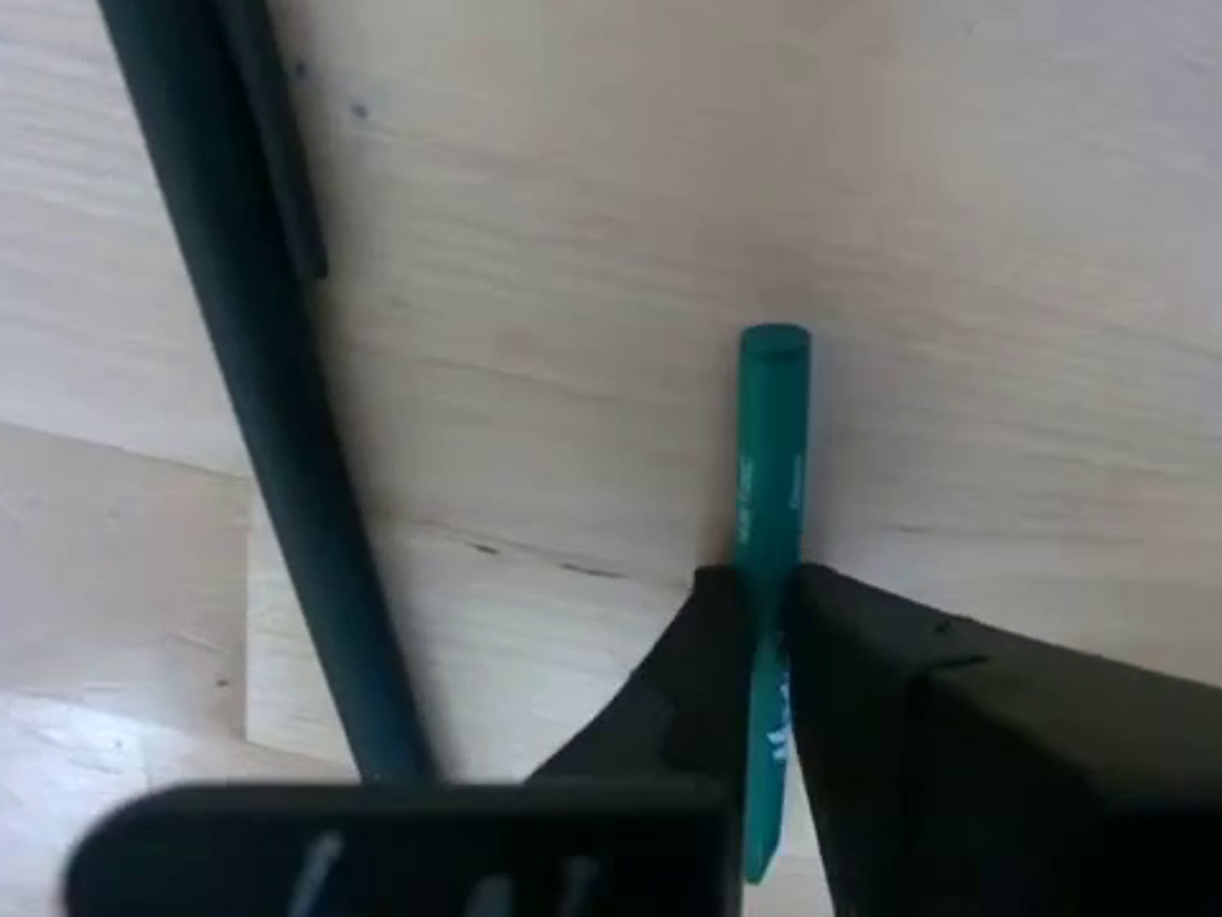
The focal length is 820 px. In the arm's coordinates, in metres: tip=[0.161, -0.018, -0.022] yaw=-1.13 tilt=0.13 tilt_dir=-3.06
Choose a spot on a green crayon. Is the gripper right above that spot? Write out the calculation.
Green crayon: at (770, 436)
Spot straight below the gripper: (775, 592)
Offset right in the picture ~ -0.002 m
Offset up in the picture ~ 0.026 m
Picture right, in the arm's axes = (cos(yaw), sin(yaw)) = (cos(-1.13), sin(-1.13)) = (0.427, -0.904)
Picture up, in the arm's axes = (-sin(yaw), cos(yaw)) = (0.904, 0.427)
Move = offset right * picture right + offset up * picture up = -0.002 * (0.427, -0.904) + 0.026 * (0.904, 0.427) = (0.023, 0.013) m
Target = tip + move = (0.161, -0.018) + (0.023, 0.013) = (0.184, -0.005) m
Distance to move = sqrt(0.023**2 + 0.013**2) = 0.026 m
Lined up (within 0.02 m)? 0.026 >= 0.02, so no
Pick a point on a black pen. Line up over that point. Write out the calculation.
Black pen: at (263, 383)
Spot straight below the gripper: (775, 592)
Offset right in the picture ~ -0.058 m
Offset up in the picture ~ 0.032 m
Picture right, in the arm's axes = (cos(yaw), sin(yaw)) = (cos(-1.13), sin(-1.13)) = (0.427, -0.904)
Picture up, in the arm's axes = (-sin(yaw), cos(yaw)) = (0.904, 0.427)
Move = offset right * picture right + offset up * picture up = -0.058 * (0.427, -0.904) + 0.032 * (0.904, 0.427) = (0.004, 0.066) m
Target = tip + move = (0.161, -0.018) + (0.004, 0.066) = (0.165, 0.048) m
Distance to move = sqrt(0.004**2 + 0.066**2) = 0.066 m
Lined up already (within 0.02 m)? 0.066 >= 0.02, so no
